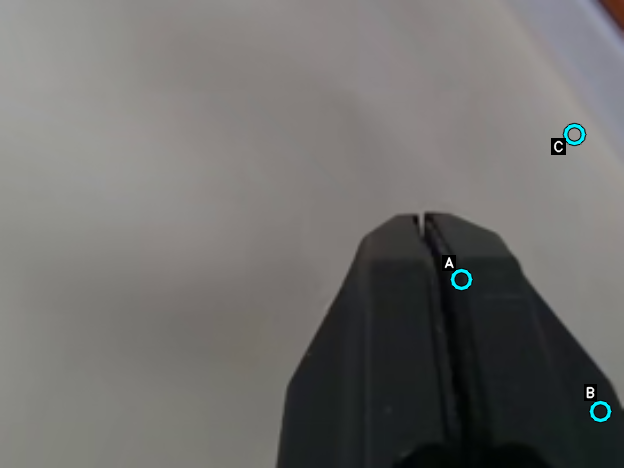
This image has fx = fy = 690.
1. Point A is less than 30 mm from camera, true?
no
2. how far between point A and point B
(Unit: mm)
19 mm
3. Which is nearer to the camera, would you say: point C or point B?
point B
